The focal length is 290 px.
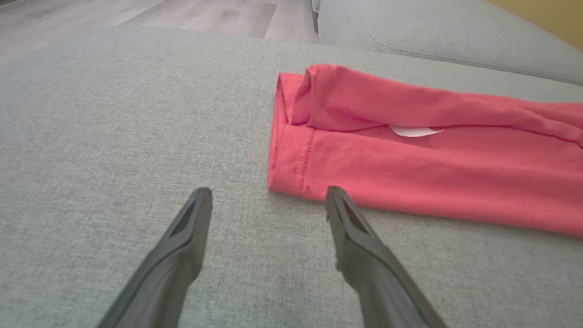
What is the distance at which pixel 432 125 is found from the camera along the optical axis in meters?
0.20

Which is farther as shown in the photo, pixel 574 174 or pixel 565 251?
pixel 574 174

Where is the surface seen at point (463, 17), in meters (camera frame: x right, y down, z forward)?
(0.380, -0.324, 0.676)

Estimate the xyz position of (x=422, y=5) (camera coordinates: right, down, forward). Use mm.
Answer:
(315, -385, 736)

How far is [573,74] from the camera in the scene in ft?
1.90

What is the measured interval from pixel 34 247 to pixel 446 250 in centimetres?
19.3

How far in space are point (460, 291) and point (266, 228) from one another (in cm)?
9.2

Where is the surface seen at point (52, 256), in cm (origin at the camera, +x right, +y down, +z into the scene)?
(-10.5, 4.1, 11.7)

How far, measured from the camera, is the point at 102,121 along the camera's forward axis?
18.7 centimetres

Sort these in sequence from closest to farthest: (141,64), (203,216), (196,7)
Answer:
(203,216) < (141,64) < (196,7)

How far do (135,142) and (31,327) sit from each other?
0.11 m

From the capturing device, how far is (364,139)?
7.03 inches

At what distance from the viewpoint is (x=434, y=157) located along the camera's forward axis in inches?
6.75

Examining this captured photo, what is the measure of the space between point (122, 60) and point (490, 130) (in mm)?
312

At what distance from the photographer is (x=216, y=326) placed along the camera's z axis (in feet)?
0.36

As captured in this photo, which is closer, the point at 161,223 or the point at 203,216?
the point at 203,216

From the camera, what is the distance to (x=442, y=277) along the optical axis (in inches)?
5.38

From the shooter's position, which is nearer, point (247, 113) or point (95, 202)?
point (95, 202)

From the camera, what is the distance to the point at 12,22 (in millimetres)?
1273

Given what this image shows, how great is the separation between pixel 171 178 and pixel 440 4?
33.29 inches

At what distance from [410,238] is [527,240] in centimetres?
6.5

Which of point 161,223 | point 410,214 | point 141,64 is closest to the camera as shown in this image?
point 161,223

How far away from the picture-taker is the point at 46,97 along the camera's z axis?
0.21m
